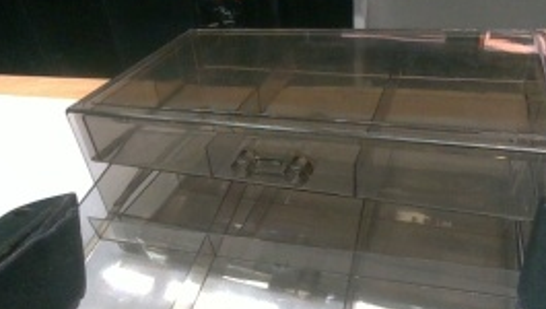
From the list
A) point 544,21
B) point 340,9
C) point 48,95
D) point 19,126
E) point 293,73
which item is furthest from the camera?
point 340,9

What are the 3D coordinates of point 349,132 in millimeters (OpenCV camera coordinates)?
(31, -8, 184)

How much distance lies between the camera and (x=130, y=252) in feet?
0.92

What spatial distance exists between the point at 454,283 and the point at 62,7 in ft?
5.32

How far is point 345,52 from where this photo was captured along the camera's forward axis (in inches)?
10.86

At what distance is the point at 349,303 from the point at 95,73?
158.2 cm

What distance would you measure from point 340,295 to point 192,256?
89 mm

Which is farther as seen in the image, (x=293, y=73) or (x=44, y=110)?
(x=44, y=110)

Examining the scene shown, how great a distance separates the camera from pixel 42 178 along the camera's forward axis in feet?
1.23

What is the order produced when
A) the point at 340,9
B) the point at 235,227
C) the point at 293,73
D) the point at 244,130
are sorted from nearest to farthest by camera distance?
the point at 244,130, the point at 235,227, the point at 293,73, the point at 340,9

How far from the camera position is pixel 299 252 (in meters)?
0.23

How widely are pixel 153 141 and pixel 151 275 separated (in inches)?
3.63

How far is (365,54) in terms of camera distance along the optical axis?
0.27 m

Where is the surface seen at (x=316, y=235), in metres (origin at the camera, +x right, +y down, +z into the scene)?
(0.021, 0.040, 0.218)

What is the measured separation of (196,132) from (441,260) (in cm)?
12.6

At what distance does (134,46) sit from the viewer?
1539 millimetres

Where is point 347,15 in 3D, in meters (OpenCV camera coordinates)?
(0.342, -0.644, 2.154)

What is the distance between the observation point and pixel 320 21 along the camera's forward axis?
221.5cm

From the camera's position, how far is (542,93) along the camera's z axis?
20.1 cm

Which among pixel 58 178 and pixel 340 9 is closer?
pixel 58 178

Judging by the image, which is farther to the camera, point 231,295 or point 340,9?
point 340,9

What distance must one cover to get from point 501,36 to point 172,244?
0.722 feet

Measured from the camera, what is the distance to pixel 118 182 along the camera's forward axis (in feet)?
0.82
